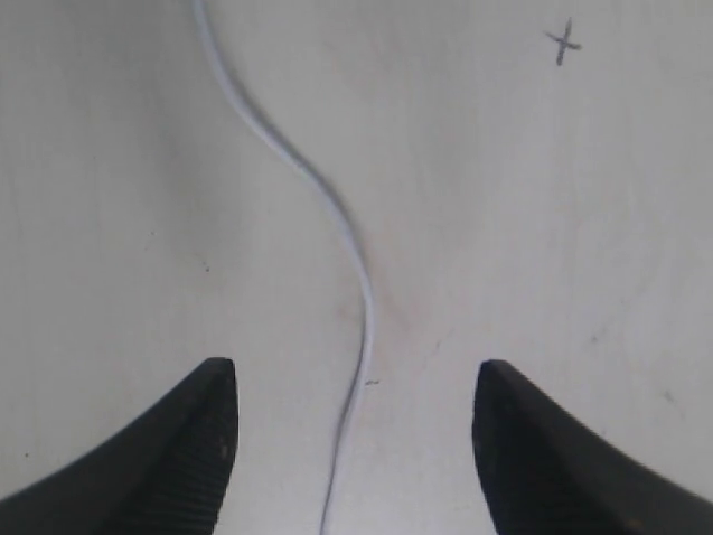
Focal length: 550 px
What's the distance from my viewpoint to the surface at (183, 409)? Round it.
4 in from the camera.
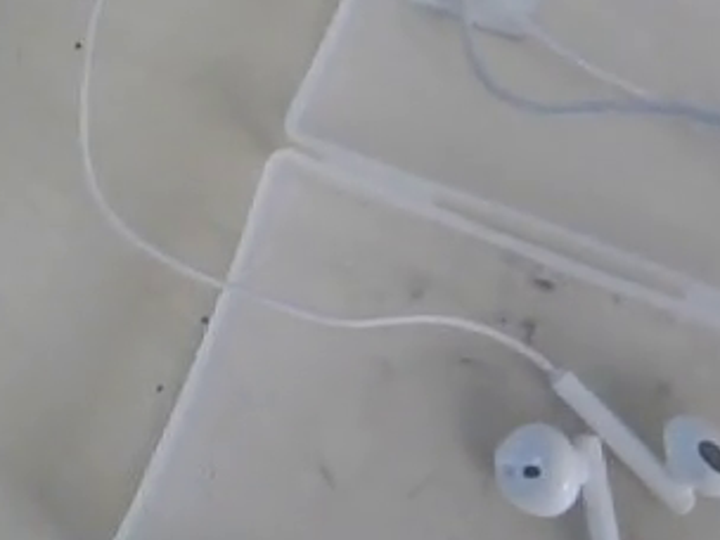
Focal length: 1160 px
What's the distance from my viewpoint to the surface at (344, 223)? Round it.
9 in from the camera.
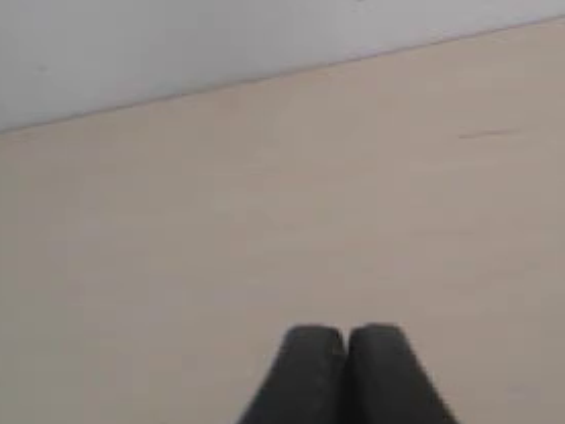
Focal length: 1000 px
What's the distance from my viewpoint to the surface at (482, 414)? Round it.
15 in from the camera.
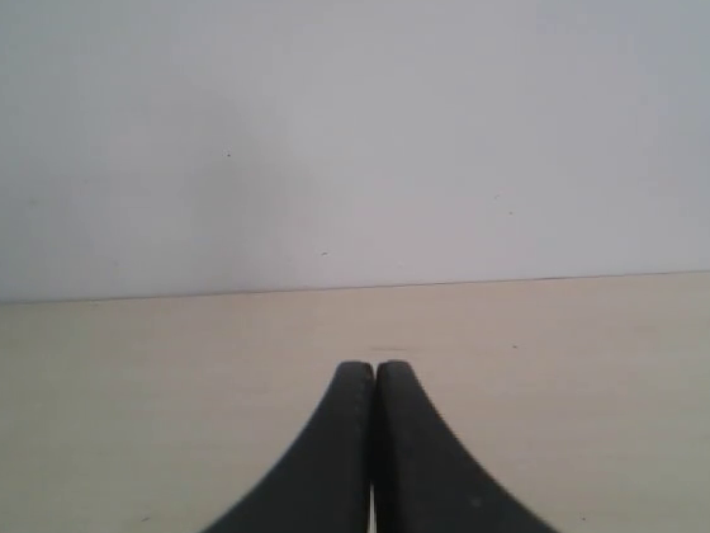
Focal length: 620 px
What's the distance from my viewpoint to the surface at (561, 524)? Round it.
15 in from the camera.
